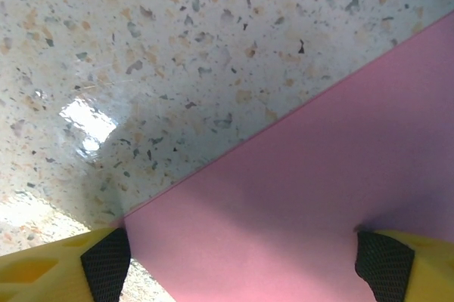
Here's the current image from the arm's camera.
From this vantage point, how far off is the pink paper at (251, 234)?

3.6 inches

